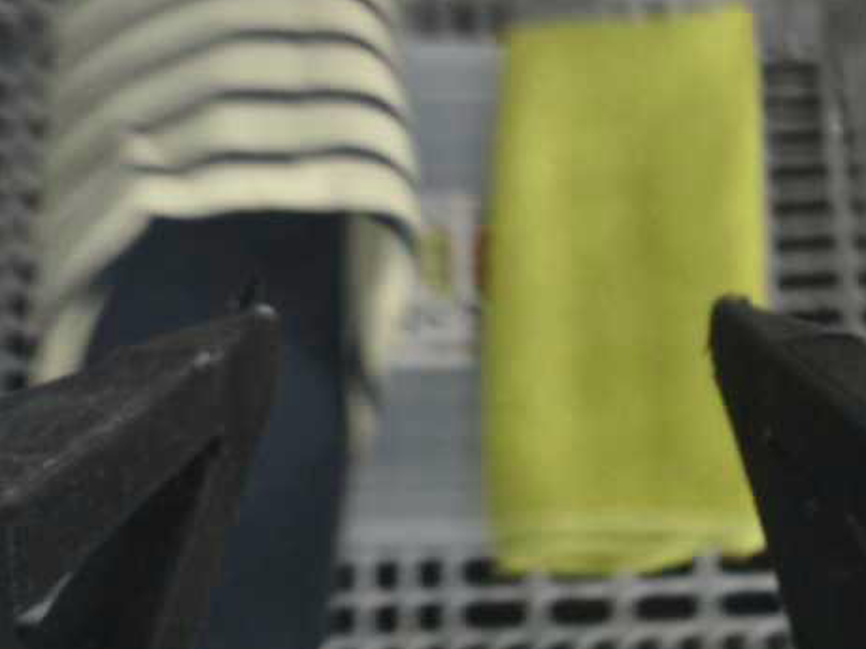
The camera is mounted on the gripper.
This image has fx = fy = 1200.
### will need to grip the cloth, how wide is it
Report lengths in centimetres. A rough figure will do. Return JSON.
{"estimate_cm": 8}

### Give the true size of the cloth along its longest axis. Report lengths in centimetres. A rough figure will do. Return JSON.
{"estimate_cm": 15}

### Camera distance of the cloth in centimetres? A rough figure will do. Return JSON.
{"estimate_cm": 32}

